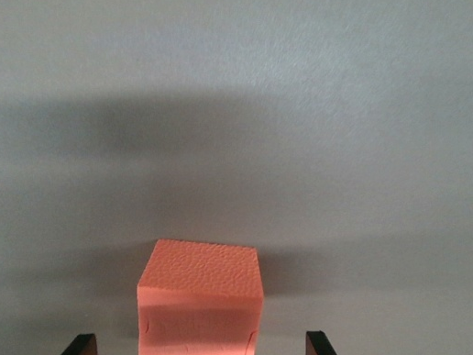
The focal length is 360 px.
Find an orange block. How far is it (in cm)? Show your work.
Position in the image: (200, 289)
Edges: (138, 316), (258, 327)
Span in the image = sqrt((258 - 138)**2 + (327 - 316)**2) = 121 px
True span ~ 5.5 cm
Distance from the camera = focal length * true span / span in the image = 360 * 5.5 / 121 = 16.4 cm
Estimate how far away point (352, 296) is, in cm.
21.6
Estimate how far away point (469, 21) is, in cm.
17.2
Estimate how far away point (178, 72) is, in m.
0.180
